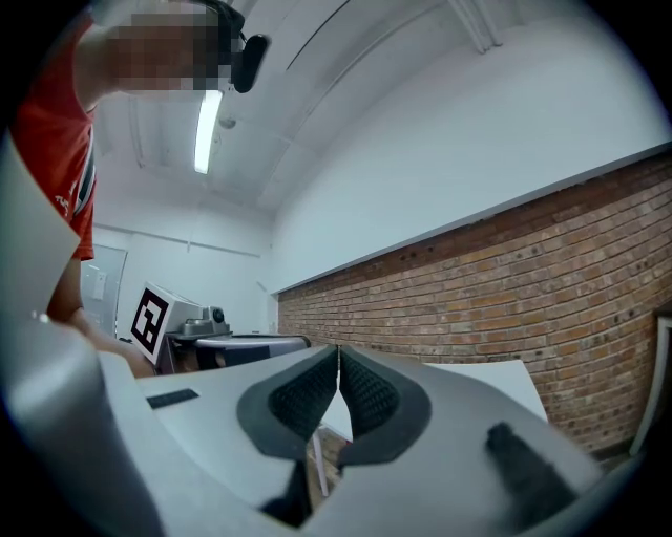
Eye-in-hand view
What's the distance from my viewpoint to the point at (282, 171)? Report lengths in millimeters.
approx. 2307mm
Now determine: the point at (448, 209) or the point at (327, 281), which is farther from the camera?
the point at (327, 281)
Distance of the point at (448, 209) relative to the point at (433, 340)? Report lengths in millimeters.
approx. 734mm
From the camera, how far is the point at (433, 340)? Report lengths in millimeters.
approx. 791mm
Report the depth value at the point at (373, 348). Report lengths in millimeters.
approx. 1095mm
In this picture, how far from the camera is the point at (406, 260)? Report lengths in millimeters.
approx. 1019mm
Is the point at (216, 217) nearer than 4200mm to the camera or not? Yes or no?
yes
